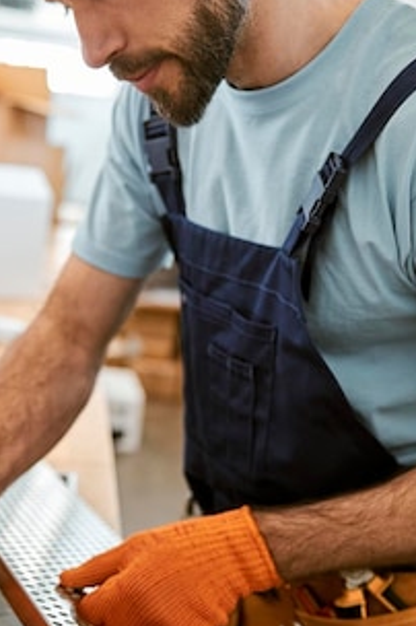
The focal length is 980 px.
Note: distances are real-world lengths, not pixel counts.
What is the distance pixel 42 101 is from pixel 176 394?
70.4 inches

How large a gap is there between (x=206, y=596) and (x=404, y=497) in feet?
0.73

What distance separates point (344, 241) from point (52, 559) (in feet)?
1.55

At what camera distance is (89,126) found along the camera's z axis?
1544 centimetres

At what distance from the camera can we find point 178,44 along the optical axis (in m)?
1.03

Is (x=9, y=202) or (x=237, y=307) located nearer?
(x=237, y=307)

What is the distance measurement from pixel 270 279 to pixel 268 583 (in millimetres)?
327

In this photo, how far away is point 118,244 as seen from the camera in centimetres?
139

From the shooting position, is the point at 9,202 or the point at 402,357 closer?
the point at 402,357

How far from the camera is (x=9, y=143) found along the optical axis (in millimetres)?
4404

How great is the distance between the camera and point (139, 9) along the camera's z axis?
101cm

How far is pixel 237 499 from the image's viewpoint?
1.22 metres

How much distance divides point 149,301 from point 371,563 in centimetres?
440

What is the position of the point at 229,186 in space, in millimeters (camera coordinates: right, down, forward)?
(26, -154, 1195)

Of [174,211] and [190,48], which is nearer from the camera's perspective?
[190,48]

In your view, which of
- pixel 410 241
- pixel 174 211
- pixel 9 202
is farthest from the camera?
pixel 9 202

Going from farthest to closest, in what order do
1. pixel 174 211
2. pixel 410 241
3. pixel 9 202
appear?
pixel 9 202
pixel 174 211
pixel 410 241

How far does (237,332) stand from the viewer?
113 cm

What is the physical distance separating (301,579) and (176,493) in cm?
312

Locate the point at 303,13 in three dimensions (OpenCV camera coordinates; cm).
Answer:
(11, -34, 112)

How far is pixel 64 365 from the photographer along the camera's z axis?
135 cm

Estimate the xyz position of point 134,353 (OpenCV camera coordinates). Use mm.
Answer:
(-399, 220, 5351)

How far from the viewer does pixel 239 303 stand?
3.70 ft
